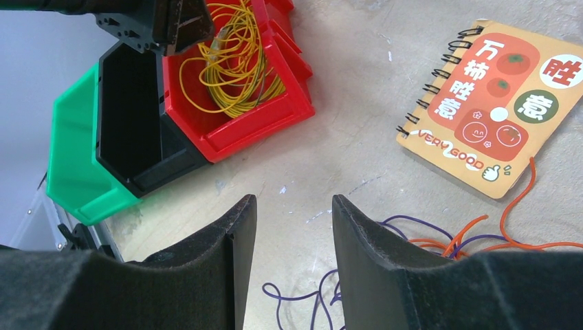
Input: Were the green bin at pixel (84, 188) exchanged with an item placed at the very middle of the picture, in which direction, left or right, would the green bin at pixel (84, 188) be carried?
(A) left
(B) right
Output: B
Input: If the green bin at pixel (84, 188) were slid sideways to the farther side edge of the photo, which edge would it reach, left or right?
(A) left
(B) right
Output: B
Input: Would the spiral notebook be cut away before the middle if you cropped the photo bit by bit from its left side?
(A) no
(B) yes
Output: A
